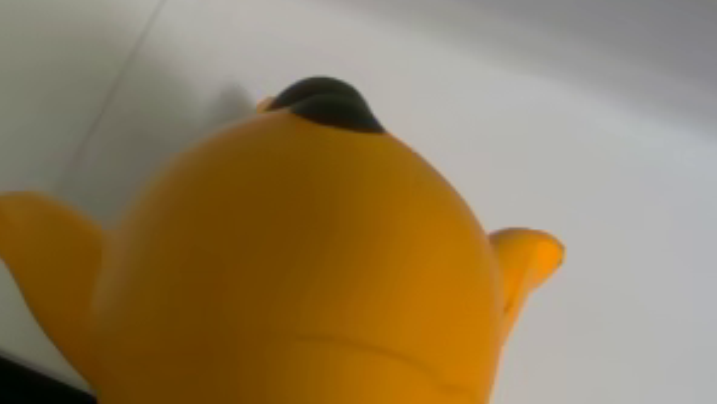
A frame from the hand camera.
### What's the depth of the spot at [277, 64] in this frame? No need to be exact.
Maybe 23 cm.

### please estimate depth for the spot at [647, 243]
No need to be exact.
Looks like 22 cm.

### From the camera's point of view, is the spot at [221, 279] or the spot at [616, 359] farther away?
The spot at [616, 359] is farther.

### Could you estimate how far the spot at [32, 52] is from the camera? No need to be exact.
About 22 cm.

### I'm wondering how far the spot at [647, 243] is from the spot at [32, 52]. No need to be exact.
Close to 18 cm.

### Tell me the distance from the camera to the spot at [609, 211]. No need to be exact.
Maybe 23 cm.

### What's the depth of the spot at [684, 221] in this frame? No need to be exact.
Close to 23 cm.

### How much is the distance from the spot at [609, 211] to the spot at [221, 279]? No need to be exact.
Approximately 17 cm.

